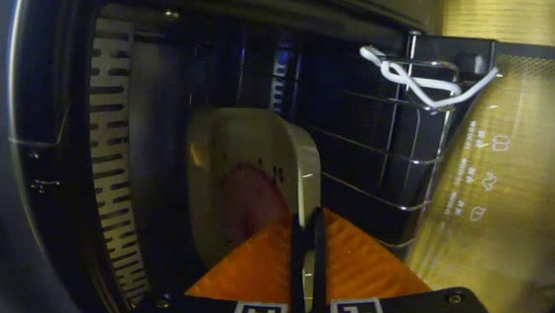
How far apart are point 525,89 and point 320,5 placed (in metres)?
0.12

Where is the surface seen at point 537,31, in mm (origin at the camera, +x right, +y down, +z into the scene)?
(138, -65, 112)

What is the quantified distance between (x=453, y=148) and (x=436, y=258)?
90 millimetres

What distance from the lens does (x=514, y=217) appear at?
14.4 centimetres

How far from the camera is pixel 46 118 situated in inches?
2.43

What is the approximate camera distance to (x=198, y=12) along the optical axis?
0.267 feet

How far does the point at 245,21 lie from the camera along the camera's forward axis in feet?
0.31

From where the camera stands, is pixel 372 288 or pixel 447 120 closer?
pixel 372 288

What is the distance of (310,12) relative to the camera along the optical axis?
0.327ft

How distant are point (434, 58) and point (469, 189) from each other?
0.306ft

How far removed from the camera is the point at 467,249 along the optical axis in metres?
0.17

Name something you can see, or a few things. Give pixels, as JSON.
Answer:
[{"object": "open oven", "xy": [220, 21]}, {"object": "food dish", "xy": [250, 183]}]

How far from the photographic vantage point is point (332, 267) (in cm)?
10.2

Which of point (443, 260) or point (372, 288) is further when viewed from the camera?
point (443, 260)

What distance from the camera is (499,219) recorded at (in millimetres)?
152

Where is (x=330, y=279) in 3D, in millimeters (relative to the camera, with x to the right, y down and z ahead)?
(16, 46, 95)

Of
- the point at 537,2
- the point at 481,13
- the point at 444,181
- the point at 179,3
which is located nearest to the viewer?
the point at 179,3
